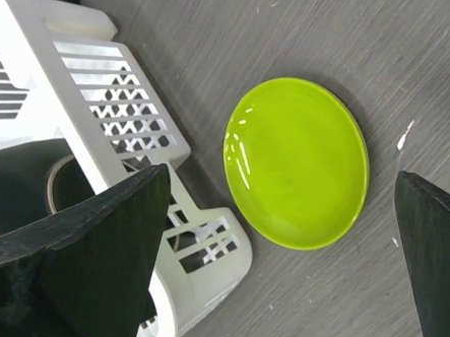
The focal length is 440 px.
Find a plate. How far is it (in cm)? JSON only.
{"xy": [296, 159], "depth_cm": 39.8}
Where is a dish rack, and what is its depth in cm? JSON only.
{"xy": [59, 82], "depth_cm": 36.4}
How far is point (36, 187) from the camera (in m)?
0.343
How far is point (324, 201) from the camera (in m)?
0.387
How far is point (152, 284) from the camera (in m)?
0.312
